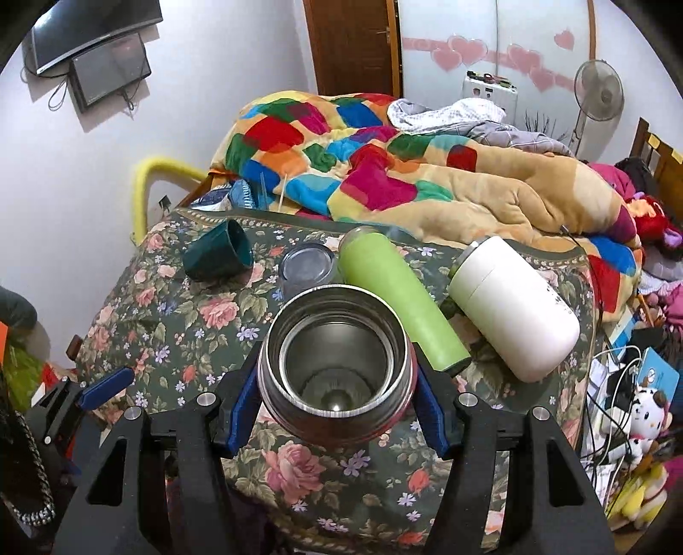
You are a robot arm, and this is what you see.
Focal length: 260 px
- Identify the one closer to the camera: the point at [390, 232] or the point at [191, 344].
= point at [191, 344]
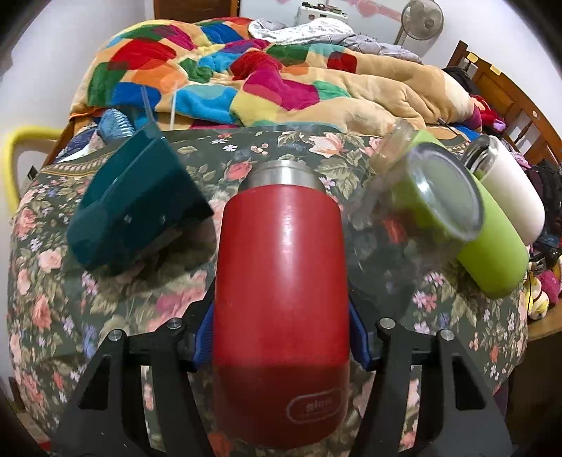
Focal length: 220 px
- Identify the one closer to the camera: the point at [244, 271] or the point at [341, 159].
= point at [244, 271]
